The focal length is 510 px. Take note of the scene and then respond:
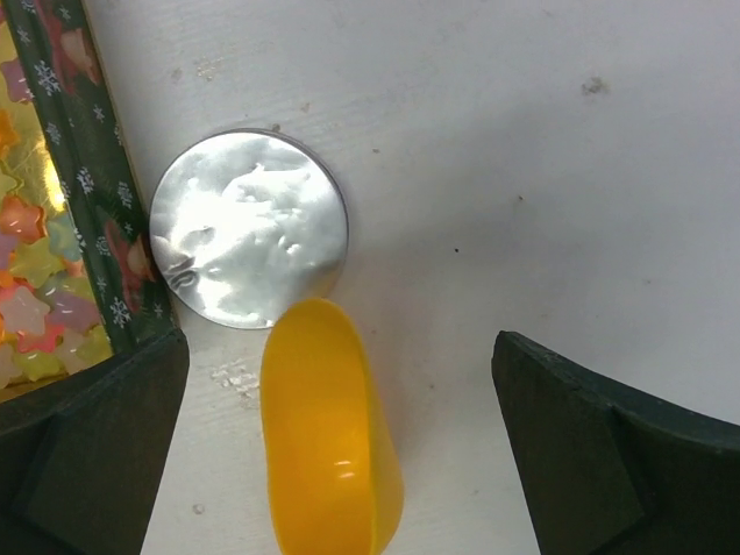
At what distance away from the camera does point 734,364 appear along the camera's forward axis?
23.2 centimetres

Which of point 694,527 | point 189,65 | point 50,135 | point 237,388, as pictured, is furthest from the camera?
point 237,388

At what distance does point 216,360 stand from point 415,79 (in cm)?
14.9

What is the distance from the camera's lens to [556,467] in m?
0.11

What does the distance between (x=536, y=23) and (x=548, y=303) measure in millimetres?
115

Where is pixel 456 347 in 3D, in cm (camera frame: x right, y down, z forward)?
(3.9, 3.1, 22.9)

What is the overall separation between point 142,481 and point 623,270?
202 millimetres

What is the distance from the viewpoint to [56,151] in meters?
0.16

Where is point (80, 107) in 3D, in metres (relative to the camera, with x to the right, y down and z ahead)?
(-0.105, -0.062, 0.177)

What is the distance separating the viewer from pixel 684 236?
0.723ft

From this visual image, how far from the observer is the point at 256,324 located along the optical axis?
0.22 metres

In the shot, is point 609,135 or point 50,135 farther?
point 609,135

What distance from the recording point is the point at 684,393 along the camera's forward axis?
0.769 ft

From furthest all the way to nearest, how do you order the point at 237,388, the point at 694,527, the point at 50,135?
the point at 237,388, the point at 50,135, the point at 694,527

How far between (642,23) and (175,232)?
0.677 ft

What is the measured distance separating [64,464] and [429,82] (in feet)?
0.60

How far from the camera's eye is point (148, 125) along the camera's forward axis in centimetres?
20.7

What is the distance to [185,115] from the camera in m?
0.21

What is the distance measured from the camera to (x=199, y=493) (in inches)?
9.51

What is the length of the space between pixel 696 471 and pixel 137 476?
10.6cm

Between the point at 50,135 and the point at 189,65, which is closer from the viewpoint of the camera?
the point at 50,135

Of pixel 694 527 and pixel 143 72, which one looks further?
pixel 143 72

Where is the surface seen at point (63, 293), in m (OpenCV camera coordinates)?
(-0.129, 0.007, 0.205)
